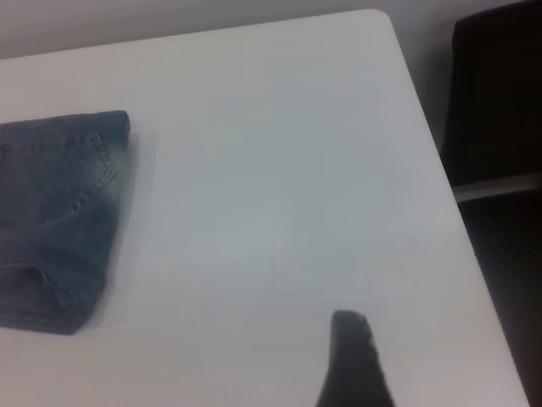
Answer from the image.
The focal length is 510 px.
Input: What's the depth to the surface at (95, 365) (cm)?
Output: 44.2cm from the camera.
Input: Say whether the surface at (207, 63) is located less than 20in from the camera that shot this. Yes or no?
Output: no
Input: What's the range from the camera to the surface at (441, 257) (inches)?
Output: It's about 18.8in away.
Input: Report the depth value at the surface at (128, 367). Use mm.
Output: About 438mm from the camera.
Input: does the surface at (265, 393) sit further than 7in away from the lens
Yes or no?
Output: yes
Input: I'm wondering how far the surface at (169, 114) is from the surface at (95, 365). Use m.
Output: Around 0.306m, point to point.
